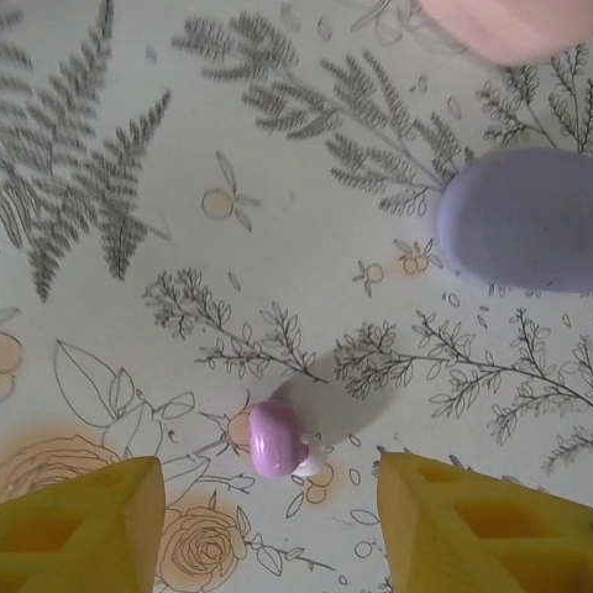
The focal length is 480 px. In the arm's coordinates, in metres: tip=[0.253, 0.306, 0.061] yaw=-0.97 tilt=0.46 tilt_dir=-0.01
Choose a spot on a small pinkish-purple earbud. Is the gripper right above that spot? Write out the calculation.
Small pinkish-purple earbud: pixel (283, 451)
Spot straight below the gripper: (226, 412)
Error right in the image ≈ 0.012 m
Error up in the image ≈ -0.008 m
Image right, in the arm's axes = (cos(yaw), sin(yaw)) = (cos(-0.97), sin(-0.97)) = (0.565, -0.825)
Image up, in the arm's axes = (-sin(yaw), cos(yaw)) = (0.825, 0.565)
Move = error right · image right + error up · image up = 0.012 · (0.565, -0.825) + (-0.008) · (0.825, 0.565) = (0.000, -0.014) m
New position = tip + move = (0.253, 0.306) + (0.000, -0.014) = (0.253, 0.292) m
Distance to move = √(0.000² + (-0.014)²) = 0.014 m
Lined up (within 0.02 m)? 0.014 < 0.02, so yes
